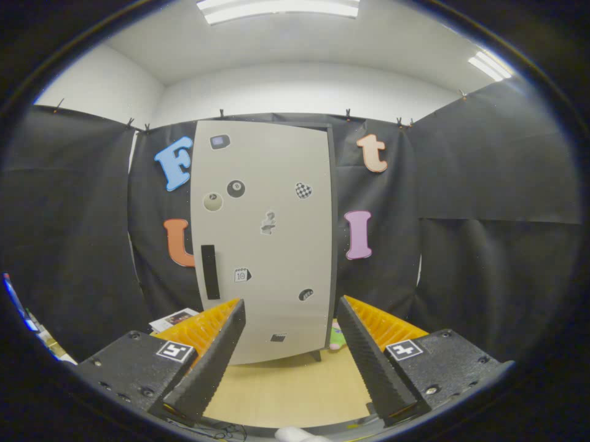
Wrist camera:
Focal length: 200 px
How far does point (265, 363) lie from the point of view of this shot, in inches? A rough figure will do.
24 in
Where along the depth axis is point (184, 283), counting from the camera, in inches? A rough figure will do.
37 in
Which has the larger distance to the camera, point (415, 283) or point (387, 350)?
point (415, 283)
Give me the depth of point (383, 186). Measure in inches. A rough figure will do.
41 in
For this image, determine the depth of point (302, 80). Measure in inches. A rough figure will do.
43 in
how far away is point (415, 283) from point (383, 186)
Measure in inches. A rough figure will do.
28 in
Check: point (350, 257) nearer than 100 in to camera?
yes
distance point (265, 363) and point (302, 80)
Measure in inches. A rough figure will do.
77 in
